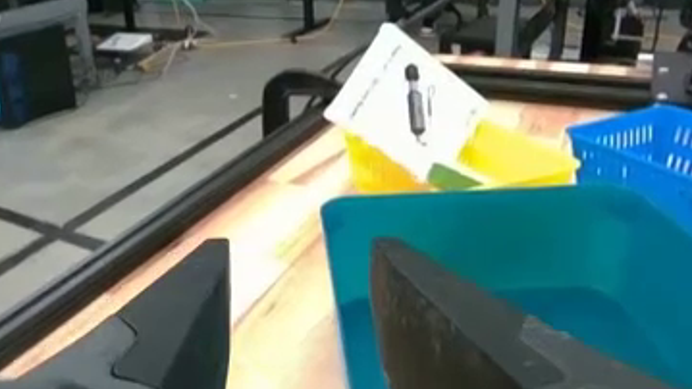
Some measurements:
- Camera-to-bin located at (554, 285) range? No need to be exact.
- 42 cm
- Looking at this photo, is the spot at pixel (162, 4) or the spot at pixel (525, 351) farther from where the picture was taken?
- the spot at pixel (162, 4)
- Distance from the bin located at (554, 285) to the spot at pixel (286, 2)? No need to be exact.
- 472 cm
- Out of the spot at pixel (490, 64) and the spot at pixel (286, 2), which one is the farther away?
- the spot at pixel (286, 2)
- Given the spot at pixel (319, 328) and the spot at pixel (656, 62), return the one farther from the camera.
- the spot at pixel (656, 62)
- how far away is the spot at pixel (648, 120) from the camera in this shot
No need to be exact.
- 55 cm
